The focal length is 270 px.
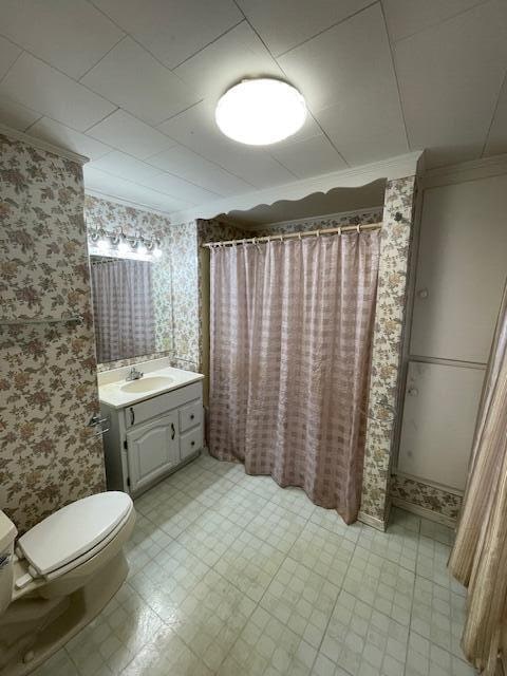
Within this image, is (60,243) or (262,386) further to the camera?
(262,386)

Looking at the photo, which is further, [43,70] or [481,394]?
[481,394]

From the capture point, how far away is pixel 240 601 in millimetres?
1360

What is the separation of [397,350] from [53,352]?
1.88 meters

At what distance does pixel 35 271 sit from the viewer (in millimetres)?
1340

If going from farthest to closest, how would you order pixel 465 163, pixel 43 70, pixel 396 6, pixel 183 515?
pixel 183 515 > pixel 465 163 > pixel 43 70 > pixel 396 6

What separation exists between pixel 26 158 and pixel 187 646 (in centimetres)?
231

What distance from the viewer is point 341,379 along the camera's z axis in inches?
72.2

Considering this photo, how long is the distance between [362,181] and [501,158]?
0.69 meters

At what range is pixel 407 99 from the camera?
103 cm

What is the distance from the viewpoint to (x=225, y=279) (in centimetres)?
231

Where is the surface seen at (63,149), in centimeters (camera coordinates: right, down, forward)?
(-95, -94, 137)

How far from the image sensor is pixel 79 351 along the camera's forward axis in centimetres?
153

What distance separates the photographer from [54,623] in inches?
49.1

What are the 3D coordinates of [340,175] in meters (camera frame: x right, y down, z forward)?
(0.52, -0.97, 1.64)

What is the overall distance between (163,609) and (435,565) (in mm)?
1491

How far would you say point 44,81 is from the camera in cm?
95

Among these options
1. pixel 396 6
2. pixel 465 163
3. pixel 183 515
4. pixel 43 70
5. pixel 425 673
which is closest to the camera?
pixel 396 6

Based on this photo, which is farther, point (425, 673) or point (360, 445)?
point (360, 445)

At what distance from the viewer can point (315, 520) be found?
6.09 ft

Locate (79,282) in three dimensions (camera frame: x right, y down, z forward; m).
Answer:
(-0.95, -0.30, 1.49)

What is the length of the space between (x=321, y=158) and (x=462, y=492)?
7.23 ft

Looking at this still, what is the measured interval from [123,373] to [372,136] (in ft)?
7.45
